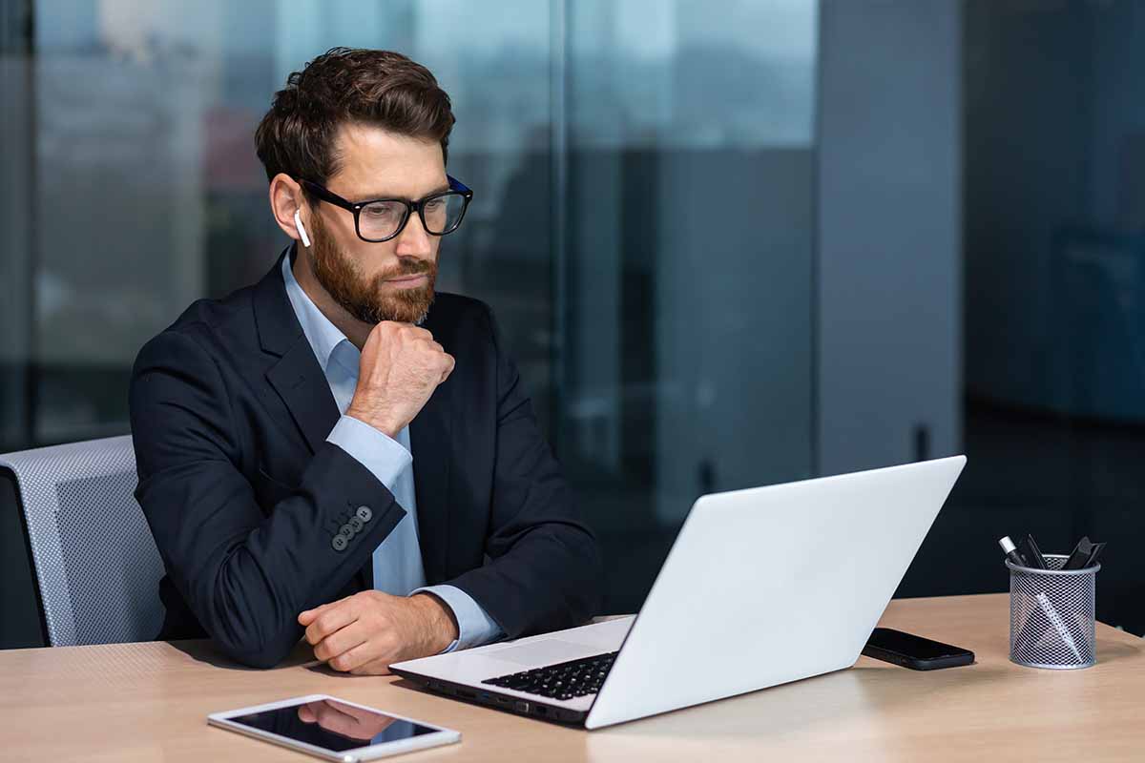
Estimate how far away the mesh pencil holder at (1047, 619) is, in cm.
352.6
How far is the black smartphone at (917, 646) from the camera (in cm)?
354.7
